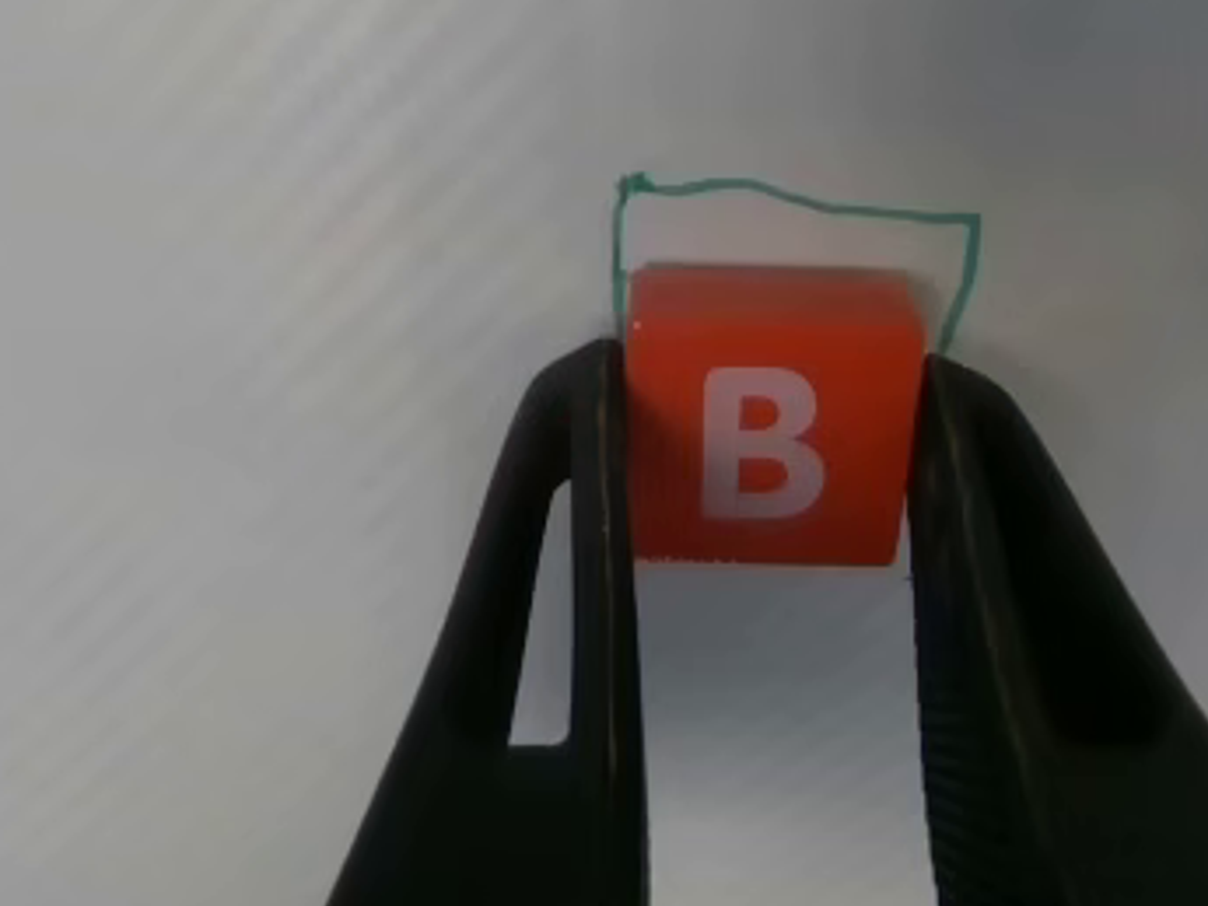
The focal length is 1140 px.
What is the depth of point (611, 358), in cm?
12.1
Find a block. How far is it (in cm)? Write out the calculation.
Location: (772, 362)
Endpoints: (630, 413), (910, 419)
Size in pixels = √((910 - 630)² + (419 - 413)²) = 280 px
Physical size ≈ 2.9 cm
Distance = focal length · physical size / size in pixels = 1140 · 2.9 / 280 = 11.8 cm
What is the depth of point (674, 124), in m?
0.120
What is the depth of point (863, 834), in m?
0.167
